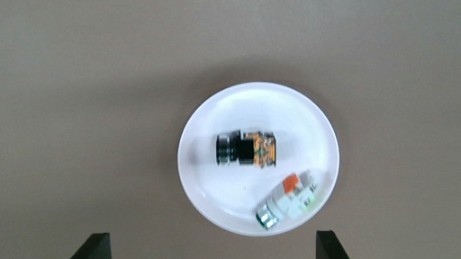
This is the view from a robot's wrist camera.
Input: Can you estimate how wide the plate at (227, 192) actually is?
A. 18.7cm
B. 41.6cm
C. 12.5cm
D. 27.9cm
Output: A
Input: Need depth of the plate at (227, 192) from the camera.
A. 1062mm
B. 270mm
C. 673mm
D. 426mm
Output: D
